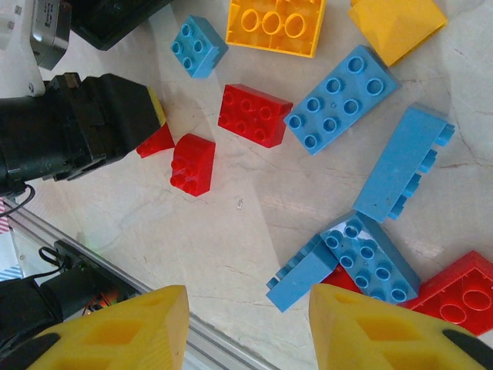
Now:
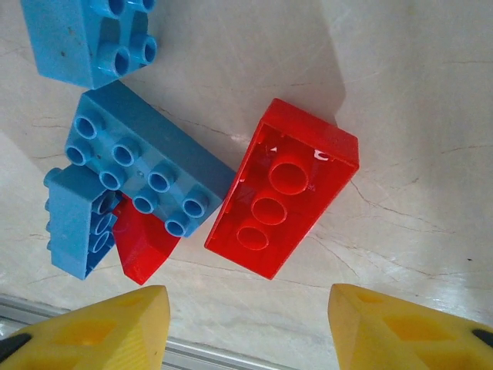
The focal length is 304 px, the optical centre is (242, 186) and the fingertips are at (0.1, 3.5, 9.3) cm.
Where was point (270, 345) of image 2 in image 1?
out of view
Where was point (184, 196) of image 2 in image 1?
[391, 284]
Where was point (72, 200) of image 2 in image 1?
[319, 265]
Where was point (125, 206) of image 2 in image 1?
[338, 276]
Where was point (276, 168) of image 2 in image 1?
[469, 292]
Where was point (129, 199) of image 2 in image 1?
[344, 273]
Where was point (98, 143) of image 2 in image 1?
[347, 240]
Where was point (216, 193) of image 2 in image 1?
[414, 289]
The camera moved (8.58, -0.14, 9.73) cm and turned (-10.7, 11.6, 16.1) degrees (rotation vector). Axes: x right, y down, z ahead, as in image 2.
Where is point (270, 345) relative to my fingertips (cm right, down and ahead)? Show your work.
In image 1: out of view, so can't triangulate
Depth by eye: about 20.1 cm
Right of the camera: about 1.9 cm
Down from the camera: about 10.7 cm
From the fingertips = (right, down, depth) - fingertips = (1.9, 10.7, 20.1) - (0.1, 3.5, 9.3) = (1.8, 7.2, 10.8) cm
Between the fingers? no
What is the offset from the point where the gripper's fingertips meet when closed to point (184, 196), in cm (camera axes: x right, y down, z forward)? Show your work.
In image 1: (391, 284)
Lens distortion: small
Without the rotation = (391, 284) rotated by (10.7, -11.6, -16.1) degrees = (329, 188)
Disparity in x = 329 - 184 = 145 px
Pixels from centre = 329 - 242 = 87 px
Depth = (focal length * move right - pixels from centre * move ahead) / disparity = (304 * 8.58 - 87 * 9.73) / 145 = (2608.32 - 846.51) / 145 = 1761.81 / 145 = 12.2 cm
Right of the camera = (x - centre x) * depth / focal length = (184 - 242) * 12.2 / 304 = -2.3 cm
Down from the camera = (y - centre y) * depth / focal length = (196 - 186) * 12.2 / 304 = 0.4 cm
From the fingertips = (right, down, depth) - fingertips = (-2.3, 0.4, 12.2) - (0.1, 3.5, 9.3) = (-2.4, -3.1, 2.9) cm
Between the fingers? no
